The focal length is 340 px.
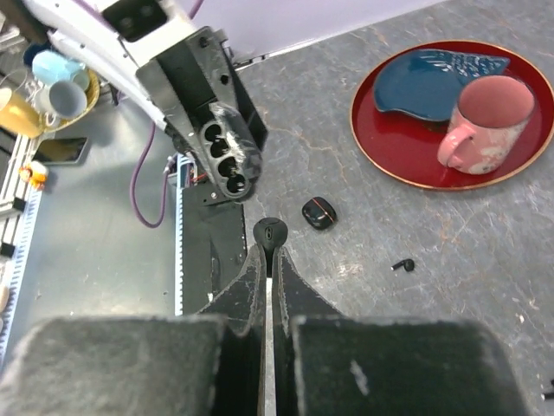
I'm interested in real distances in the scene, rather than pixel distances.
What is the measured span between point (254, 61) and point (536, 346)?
724 mm

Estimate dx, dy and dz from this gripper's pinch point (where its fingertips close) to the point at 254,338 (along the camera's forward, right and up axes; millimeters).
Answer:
(-106, -1, 4)

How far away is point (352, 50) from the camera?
0.687 m

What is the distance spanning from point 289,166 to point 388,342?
1.911 feet

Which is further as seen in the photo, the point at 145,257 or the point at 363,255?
the point at 145,257

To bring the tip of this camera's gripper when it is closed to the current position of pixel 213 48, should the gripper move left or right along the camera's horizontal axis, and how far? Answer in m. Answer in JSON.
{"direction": "left", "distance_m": 0.047}

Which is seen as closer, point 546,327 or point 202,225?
point 546,327

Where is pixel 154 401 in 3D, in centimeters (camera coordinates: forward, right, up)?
(2.9, -1.1, -1.7)

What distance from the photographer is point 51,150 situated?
804 millimetres

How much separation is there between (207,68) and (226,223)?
0.353 m

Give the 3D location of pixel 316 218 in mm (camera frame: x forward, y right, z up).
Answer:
(529, 64, -16)

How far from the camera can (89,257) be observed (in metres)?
0.641

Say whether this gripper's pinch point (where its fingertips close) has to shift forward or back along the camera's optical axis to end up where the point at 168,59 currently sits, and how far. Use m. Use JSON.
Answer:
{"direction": "forward", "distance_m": 0.126}

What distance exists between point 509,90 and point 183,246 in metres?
0.534

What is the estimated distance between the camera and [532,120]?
1.694 ft

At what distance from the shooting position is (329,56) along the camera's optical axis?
69.7cm

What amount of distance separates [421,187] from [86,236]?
2.042 ft

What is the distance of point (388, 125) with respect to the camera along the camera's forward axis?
0.585 metres

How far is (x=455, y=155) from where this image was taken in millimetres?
479

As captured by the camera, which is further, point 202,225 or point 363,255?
point 202,225

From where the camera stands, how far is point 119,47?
1.331 ft

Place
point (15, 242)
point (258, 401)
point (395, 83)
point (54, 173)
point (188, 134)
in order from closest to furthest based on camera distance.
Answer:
point (258, 401), point (188, 134), point (395, 83), point (15, 242), point (54, 173)

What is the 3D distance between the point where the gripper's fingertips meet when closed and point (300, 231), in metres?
0.403

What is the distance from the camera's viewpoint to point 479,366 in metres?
0.031

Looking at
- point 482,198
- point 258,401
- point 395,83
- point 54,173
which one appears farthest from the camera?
point 54,173

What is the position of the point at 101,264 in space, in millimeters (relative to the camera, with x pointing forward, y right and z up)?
(626, -324, -104)

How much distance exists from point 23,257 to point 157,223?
1.102ft
